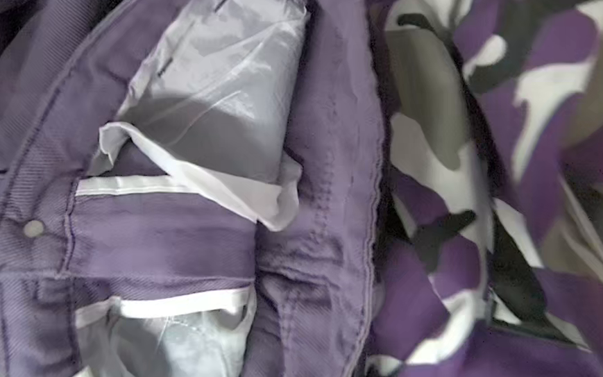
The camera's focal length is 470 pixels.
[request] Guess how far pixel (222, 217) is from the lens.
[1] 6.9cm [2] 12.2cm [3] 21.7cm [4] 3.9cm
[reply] 3
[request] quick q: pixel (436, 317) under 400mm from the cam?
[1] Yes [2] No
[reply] 1
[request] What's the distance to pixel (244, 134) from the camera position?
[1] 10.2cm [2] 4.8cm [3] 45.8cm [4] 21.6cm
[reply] 4
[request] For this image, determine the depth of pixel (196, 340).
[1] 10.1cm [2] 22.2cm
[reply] 2
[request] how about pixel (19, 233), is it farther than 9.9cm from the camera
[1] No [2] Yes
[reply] 2
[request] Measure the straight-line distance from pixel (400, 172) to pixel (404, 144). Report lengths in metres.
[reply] 0.012m
